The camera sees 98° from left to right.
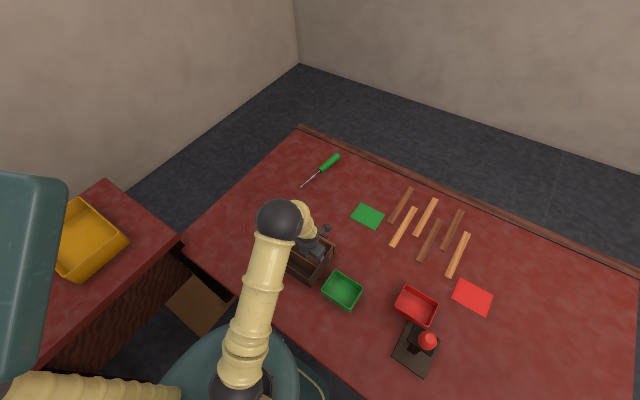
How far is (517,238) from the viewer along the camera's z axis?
1.184 metres

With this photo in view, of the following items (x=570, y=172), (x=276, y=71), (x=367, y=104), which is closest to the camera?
(x=570, y=172)

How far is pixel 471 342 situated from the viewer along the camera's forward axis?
962 millimetres

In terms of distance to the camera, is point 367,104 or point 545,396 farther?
point 367,104

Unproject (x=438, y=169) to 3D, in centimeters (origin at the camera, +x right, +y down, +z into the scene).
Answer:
(100.5, -25.9, 237.3)

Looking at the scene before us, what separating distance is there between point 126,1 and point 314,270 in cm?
211.2

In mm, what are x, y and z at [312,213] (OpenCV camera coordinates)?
(-35, 63, 1304)

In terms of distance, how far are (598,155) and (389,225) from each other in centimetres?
230.9

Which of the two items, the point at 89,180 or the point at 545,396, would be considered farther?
the point at 89,180

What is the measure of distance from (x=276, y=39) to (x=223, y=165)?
1.565 meters

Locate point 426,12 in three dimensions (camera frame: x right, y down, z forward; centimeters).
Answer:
(88.5, -155.7, 232.4)

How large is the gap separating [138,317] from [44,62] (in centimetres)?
157.8

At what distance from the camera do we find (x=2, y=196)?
0.810 feet

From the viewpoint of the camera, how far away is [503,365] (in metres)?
0.919

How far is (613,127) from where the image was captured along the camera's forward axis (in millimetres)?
2128

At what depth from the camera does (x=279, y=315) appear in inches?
41.04

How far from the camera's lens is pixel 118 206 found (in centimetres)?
123.9

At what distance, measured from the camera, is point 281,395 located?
2.300 feet

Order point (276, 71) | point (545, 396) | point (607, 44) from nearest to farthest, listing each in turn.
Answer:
point (545, 396)
point (607, 44)
point (276, 71)

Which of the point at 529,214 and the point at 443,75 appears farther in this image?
the point at 443,75

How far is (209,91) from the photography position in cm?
262.3

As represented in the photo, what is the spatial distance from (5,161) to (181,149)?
1.158 metres

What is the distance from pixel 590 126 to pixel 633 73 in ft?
1.417
